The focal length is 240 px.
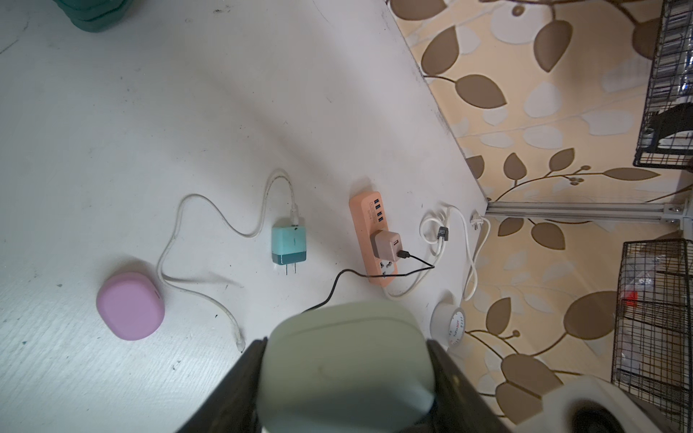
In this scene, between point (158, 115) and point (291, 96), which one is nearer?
point (158, 115)

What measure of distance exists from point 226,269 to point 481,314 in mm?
726

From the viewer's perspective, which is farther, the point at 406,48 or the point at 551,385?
the point at 551,385

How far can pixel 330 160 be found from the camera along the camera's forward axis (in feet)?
1.238

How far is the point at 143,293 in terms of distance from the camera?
8.69 inches

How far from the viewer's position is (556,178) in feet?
2.059

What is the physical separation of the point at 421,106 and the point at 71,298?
58.8 cm

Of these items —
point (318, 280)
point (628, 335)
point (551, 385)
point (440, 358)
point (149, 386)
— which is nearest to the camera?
point (440, 358)

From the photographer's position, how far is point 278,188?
32.4 centimetres

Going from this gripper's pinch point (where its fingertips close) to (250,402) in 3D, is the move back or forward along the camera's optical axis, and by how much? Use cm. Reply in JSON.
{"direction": "back", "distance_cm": 1.9}

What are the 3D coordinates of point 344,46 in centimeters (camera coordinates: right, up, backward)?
(-0.1, 25.2, -38.5)

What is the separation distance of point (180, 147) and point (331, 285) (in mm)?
267

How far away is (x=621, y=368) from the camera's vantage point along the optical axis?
0.450m

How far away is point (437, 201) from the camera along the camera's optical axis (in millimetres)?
585

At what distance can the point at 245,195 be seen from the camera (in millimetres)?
297

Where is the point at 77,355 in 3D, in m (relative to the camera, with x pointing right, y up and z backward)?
(-0.236, -0.116, -0.212)

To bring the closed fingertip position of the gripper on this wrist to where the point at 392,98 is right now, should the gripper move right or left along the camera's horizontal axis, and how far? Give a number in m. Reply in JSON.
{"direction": "right", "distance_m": 0.092}

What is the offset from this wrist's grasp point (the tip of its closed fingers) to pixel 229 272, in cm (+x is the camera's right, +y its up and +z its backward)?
(-13.8, -1.3, -19.4)

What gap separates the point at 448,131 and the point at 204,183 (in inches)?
22.02

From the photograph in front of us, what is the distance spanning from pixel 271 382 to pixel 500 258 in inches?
33.67

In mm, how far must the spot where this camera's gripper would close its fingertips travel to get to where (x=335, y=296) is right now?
309

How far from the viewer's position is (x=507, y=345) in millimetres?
643

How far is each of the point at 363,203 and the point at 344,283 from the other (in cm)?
13.0

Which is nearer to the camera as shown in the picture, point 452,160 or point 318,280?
point 318,280

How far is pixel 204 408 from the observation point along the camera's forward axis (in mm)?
62

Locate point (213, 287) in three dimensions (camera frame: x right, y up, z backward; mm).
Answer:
(-152, -78, -279)

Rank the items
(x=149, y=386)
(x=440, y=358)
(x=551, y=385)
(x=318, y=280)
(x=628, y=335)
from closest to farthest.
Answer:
1. (x=440, y=358)
2. (x=149, y=386)
3. (x=318, y=280)
4. (x=628, y=335)
5. (x=551, y=385)
